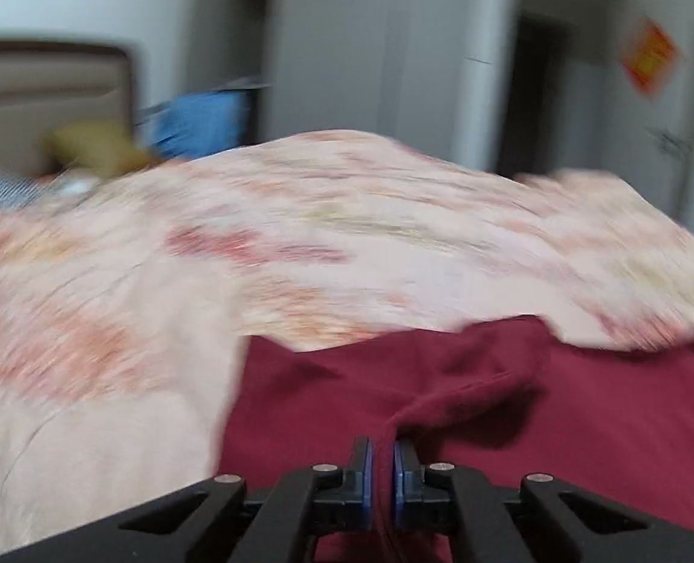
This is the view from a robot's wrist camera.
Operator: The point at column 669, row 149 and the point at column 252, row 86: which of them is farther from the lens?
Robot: The point at column 252, row 86
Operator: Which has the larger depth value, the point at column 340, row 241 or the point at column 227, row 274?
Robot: The point at column 340, row 241
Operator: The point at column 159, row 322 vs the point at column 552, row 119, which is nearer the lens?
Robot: The point at column 159, row 322
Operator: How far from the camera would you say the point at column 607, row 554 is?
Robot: 0.054 m
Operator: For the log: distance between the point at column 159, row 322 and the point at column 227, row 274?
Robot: 0.117 m
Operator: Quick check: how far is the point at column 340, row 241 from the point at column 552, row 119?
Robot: 4.332 m
